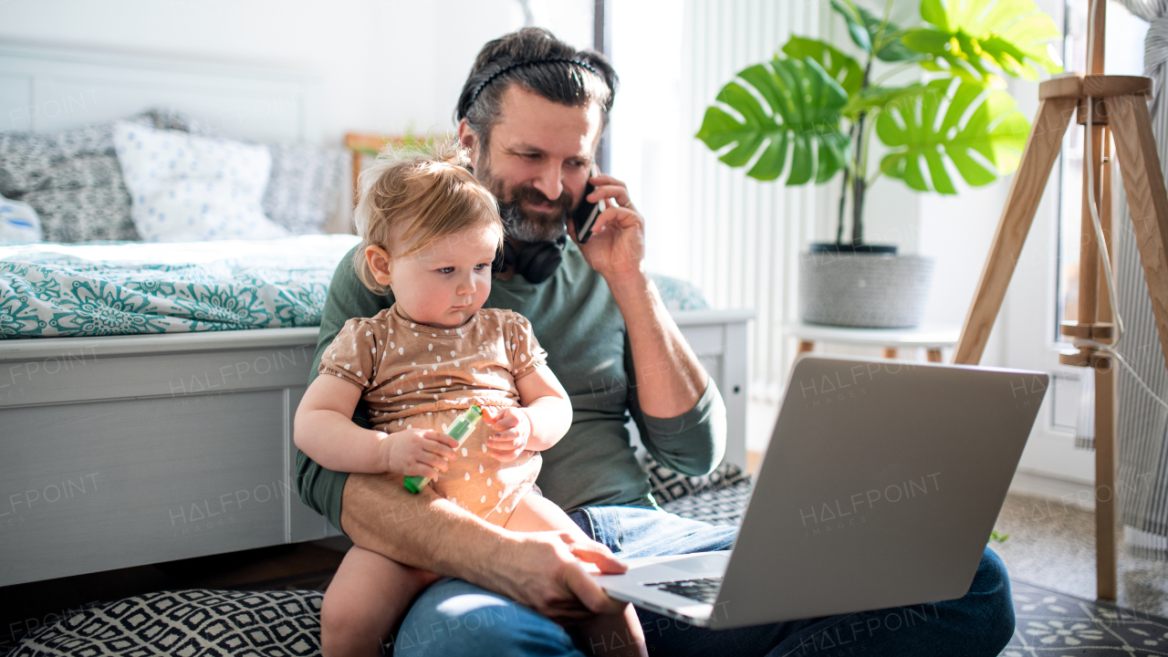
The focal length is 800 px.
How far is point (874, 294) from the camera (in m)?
2.156
